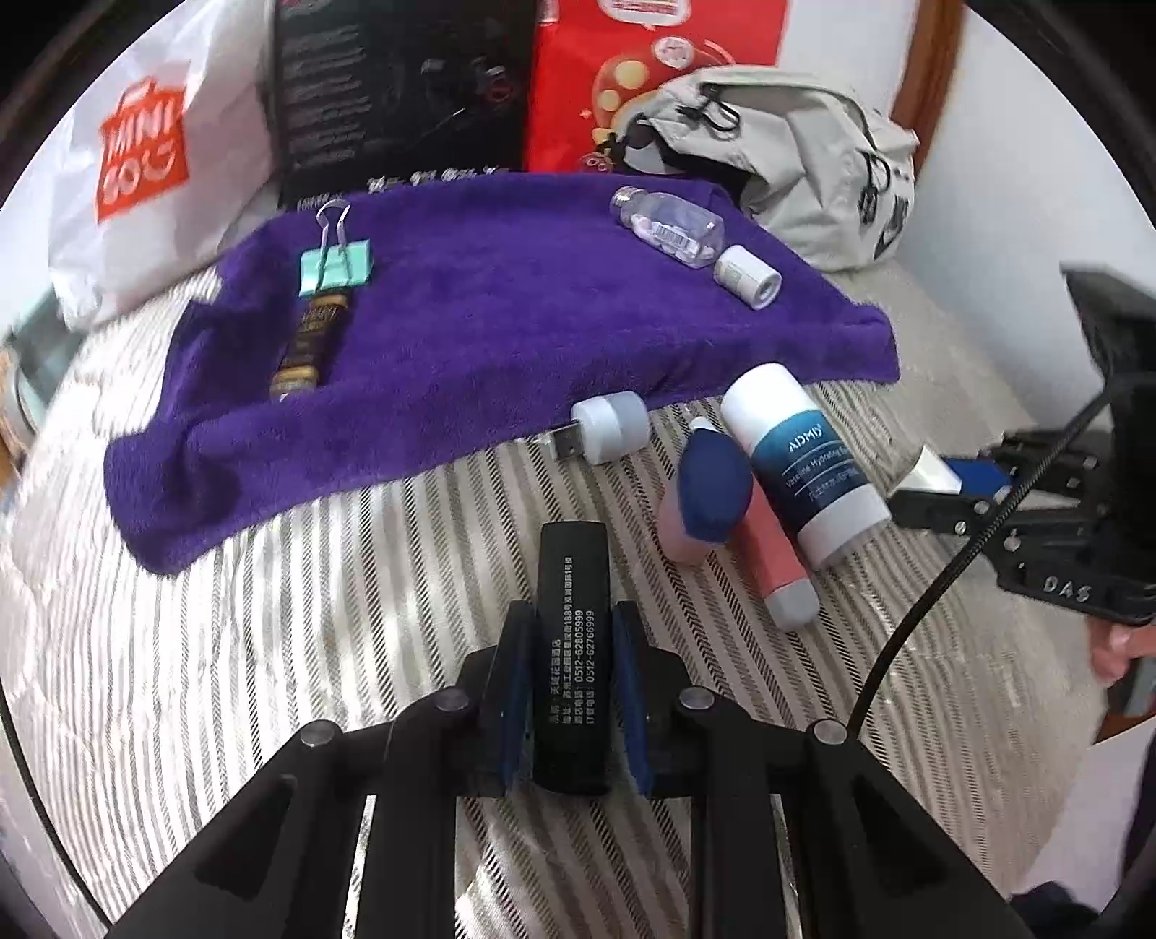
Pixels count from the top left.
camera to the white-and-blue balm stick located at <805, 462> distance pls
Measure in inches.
roughly 5.4 in
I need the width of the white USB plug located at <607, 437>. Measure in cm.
roughly 2.3 cm
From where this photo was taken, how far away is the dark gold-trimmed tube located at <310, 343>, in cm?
roughly 16.6 cm
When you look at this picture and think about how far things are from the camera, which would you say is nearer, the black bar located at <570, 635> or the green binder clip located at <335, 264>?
the black bar
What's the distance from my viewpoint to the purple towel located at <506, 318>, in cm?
roughly 19.8 cm
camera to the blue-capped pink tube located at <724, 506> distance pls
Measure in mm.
roughly 118 mm
